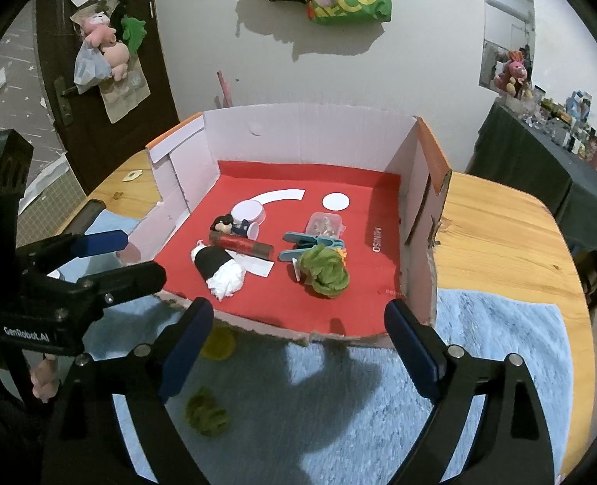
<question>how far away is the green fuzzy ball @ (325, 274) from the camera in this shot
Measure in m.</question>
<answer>0.178 metres</answer>
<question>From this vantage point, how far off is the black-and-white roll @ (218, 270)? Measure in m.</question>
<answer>0.196 metres</answer>
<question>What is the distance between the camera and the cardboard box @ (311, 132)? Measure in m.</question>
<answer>0.268 metres</answer>
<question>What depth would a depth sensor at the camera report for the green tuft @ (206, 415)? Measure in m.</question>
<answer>0.123 metres</answer>
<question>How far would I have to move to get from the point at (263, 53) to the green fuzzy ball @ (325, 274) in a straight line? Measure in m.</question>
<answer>1.207 metres</answer>
